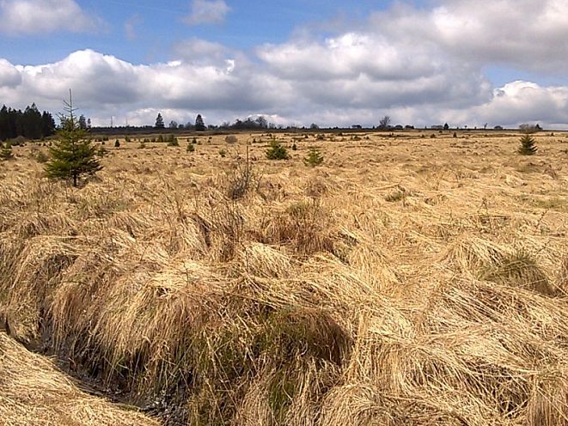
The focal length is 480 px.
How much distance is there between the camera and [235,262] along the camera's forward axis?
17.5 ft

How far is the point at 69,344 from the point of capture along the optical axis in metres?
5.25

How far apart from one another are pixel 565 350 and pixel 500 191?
8561 mm

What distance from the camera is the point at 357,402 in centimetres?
335

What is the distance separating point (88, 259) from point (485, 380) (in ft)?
15.8

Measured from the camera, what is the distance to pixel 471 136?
7199 cm

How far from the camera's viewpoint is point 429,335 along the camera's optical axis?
12.5 ft

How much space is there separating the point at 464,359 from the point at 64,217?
6951 millimetres

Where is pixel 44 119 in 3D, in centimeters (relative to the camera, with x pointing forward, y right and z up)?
(7467, -3774, 1467)

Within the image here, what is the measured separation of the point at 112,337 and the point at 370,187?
8697 mm

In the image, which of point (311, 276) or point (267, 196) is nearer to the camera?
point (311, 276)

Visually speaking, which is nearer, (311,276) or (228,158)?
(311,276)

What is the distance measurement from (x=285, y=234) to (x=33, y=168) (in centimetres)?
1750

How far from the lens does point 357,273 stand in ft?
16.8

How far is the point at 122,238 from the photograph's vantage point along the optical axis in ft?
22.3

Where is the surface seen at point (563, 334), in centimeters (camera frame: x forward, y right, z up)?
(379, 219, -95)

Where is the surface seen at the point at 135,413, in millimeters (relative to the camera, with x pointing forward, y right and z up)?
(3934, -1229, -1659)

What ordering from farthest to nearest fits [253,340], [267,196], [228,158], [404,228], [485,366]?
[228,158] > [267,196] > [404,228] > [253,340] > [485,366]

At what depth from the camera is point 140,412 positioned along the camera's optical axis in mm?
4050

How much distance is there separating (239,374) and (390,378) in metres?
1.26

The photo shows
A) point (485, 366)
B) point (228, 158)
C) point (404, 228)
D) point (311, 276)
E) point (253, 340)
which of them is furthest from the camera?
point (228, 158)

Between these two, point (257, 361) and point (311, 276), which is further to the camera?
point (311, 276)

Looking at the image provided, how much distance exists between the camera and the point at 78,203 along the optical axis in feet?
31.5
